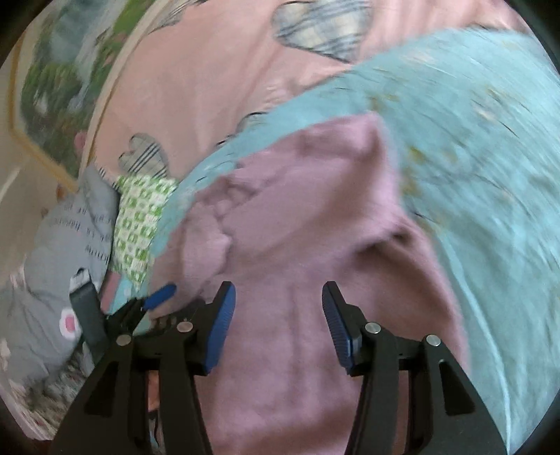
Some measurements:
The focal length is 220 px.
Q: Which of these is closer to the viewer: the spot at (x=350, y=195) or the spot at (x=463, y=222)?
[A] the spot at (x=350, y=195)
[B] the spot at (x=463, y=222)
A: B
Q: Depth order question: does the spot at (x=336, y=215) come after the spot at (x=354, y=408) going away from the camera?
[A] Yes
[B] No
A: A
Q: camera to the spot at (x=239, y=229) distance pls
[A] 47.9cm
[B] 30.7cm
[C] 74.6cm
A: B
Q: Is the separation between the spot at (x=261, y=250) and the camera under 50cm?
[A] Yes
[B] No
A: A
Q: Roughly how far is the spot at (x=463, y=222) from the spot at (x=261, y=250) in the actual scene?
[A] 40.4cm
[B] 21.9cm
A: B
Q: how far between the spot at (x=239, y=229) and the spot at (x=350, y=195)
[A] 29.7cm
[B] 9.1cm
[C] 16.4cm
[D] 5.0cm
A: C
